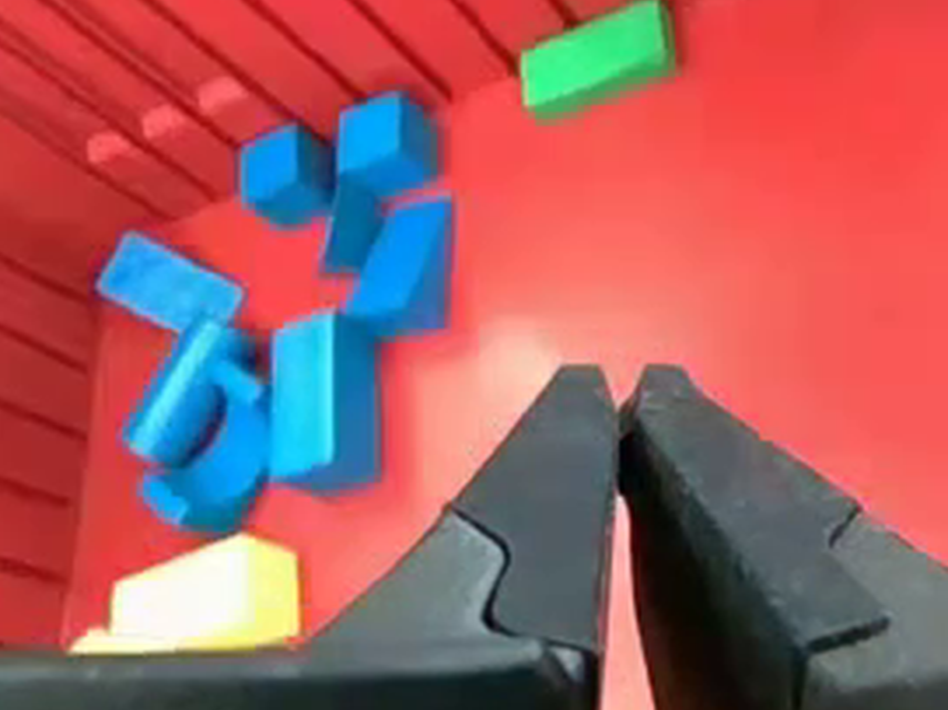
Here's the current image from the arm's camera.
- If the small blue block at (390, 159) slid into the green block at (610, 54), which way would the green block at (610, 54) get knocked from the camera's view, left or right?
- Right
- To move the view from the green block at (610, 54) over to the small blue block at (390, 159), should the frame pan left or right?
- Left
